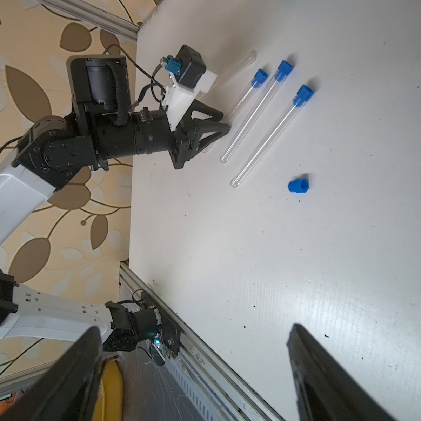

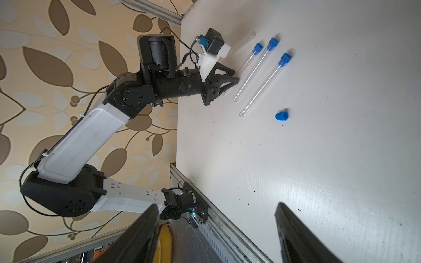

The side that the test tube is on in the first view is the right.
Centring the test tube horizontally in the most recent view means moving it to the left.
